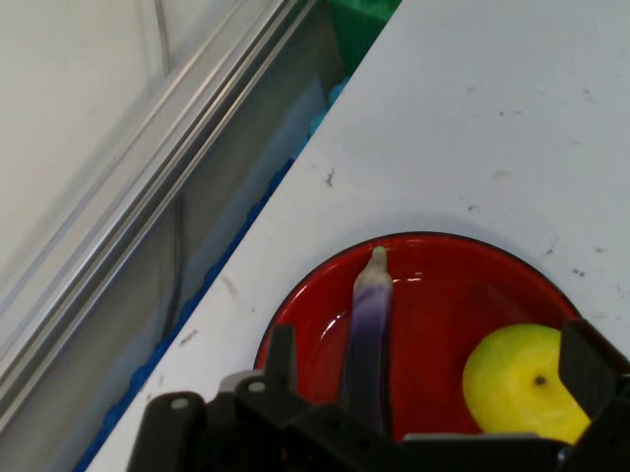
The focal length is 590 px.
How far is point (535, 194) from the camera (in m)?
0.485
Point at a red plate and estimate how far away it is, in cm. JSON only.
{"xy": [433, 276], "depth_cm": 46.5}
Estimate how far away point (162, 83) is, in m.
0.638
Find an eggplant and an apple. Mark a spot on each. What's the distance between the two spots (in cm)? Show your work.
Eggplant: at (369, 329), depth ≈ 43.6 cm
Apple: at (512, 384), depth ≈ 36.8 cm
Gap across the image ≈ 8.4 cm
Depth gap = 43.6 − 36.8 = 6.8 cm
Straight-line distance = √(gap across the image² + depth gap²) = √(8.4² + 6.8²) = 10.8 cm
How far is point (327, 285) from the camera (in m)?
0.464
